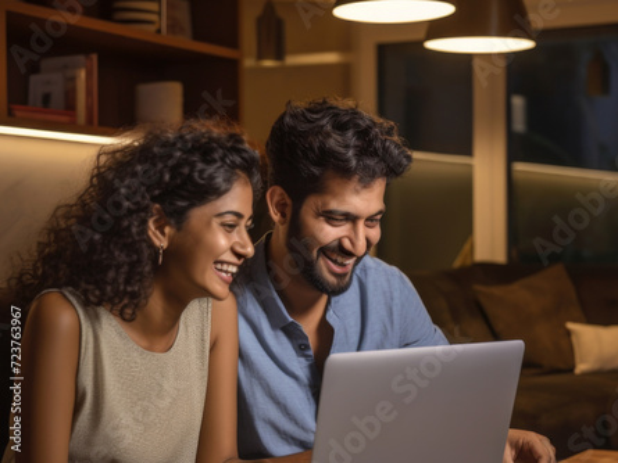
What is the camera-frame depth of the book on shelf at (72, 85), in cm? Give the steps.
Edge pixels: (76, 54), (76, 124)
Physical size parallel to the image plane ≈ 24.3 cm
Size in pixels = 124 - 54 = 70 px
Focal length ≈ 950 px
Depth = focal length * physical size / size in pixels = 950 * 24.3 / 70 = 329.8 cm
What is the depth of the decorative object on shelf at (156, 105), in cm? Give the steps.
Edge pixels: (135, 102), (183, 102)
Physical size parallel to the image plane ≈ 18.4 cm
Size in pixels = 183 - 135 = 48 px
Depth = focal length * physical size / size in pixels = 950 * 18.4 / 48 = 364.2 cm
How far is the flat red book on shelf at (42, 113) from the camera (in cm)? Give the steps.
Edge pixels: (9, 110), (76, 117)
Physical size parallel to the image plane ≈ 22.0 cm
Size in pixels = sqrt((76 - 9)^2 + (117 - 110)^2) = 67 px
Depth = focal length * physical size / size in pixels = 950 * 22.0 / 67 = 311.9 cm
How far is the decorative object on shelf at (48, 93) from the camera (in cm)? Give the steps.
Edge pixels: (52, 72), (52, 108)
Physical size parallel to the image plane ≈ 12.7 cm
Size in pixels = 108 - 72 = 36 px
Depth = focal length * physical size / size in pixels = 950 * 12.7 / 36 = 335.1 cm
